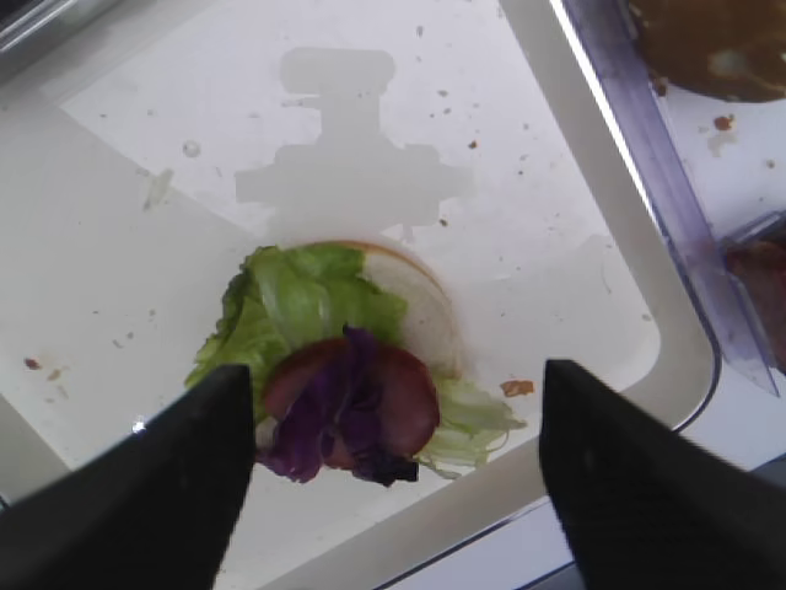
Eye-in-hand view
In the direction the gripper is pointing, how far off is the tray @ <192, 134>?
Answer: 10.9 cm.
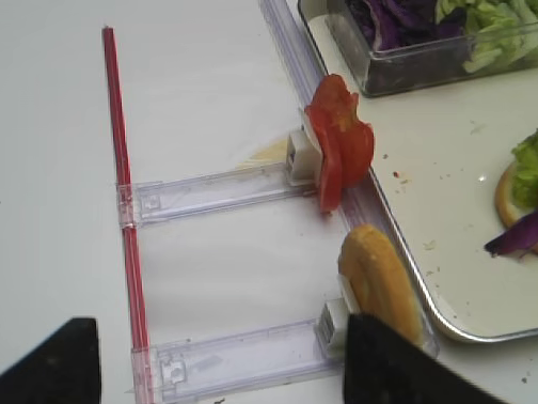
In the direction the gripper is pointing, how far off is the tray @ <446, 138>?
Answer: 31.7 cm.
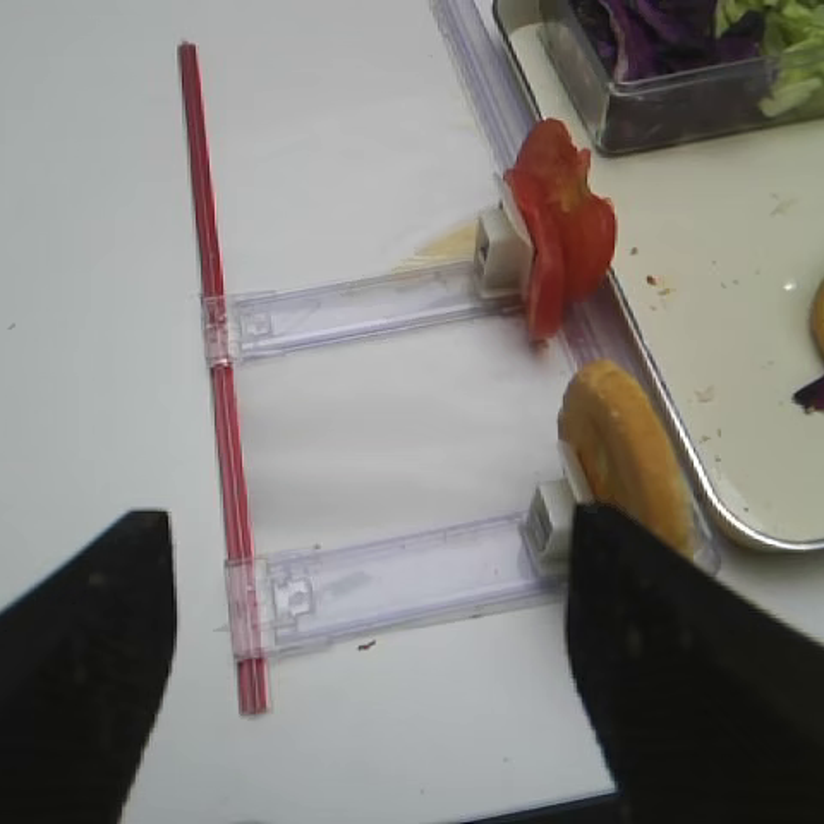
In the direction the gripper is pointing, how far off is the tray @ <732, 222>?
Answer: 31.7 cm.
